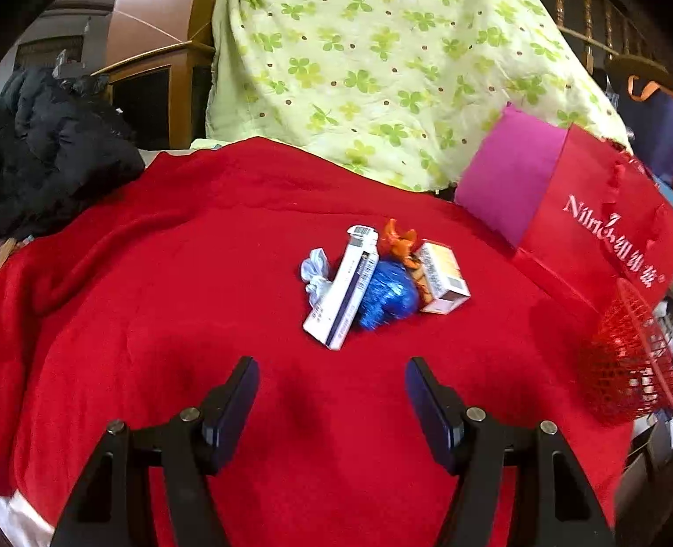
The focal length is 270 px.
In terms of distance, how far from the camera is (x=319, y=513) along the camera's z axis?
5.45 inches

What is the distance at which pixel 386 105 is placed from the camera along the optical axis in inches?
32.23

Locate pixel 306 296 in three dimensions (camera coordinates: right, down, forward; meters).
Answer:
(-0.036, 0.027, 0.322)

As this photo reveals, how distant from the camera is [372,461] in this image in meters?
0.18

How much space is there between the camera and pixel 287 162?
585 mm

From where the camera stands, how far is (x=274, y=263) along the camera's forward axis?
36.5cm

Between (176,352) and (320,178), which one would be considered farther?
(320,178)

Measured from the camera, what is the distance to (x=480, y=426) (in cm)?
6.6

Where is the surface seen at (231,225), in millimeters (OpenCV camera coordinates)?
(-179, -84, 432)

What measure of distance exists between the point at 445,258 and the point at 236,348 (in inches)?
10.38

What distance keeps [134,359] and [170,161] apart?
1.708ft

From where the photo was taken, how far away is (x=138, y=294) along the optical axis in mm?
275

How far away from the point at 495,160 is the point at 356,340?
60.4 cm

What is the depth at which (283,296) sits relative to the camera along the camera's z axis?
31.7 cm

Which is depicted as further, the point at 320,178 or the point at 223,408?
the point at 320,178

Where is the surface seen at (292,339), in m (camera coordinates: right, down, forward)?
(-0.045, 0.067, 0.268)

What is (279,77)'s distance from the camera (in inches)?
27.61

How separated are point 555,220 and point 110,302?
2.365 ft

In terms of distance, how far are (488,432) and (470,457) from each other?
1.2cm

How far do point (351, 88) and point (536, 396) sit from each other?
983 millimetres

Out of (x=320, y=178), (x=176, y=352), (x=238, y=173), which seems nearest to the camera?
(x=176, y=352)

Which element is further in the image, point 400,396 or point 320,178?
point 320,178

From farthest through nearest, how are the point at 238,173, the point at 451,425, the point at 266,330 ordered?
the point at 238,173
the point at 266,330
the point at 451,425
